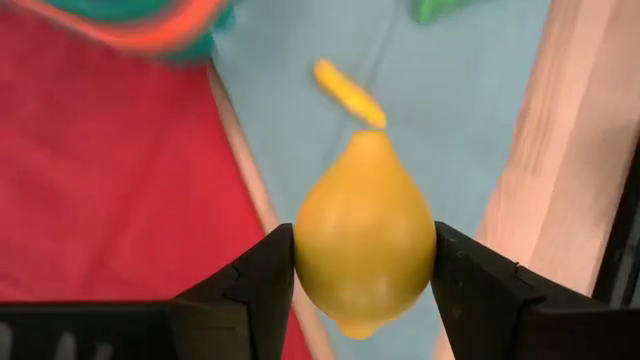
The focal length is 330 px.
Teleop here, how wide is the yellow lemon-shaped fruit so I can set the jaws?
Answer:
43 millimetres, roughly.
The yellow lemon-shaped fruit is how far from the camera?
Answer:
Its depth is about 88 millimetres.
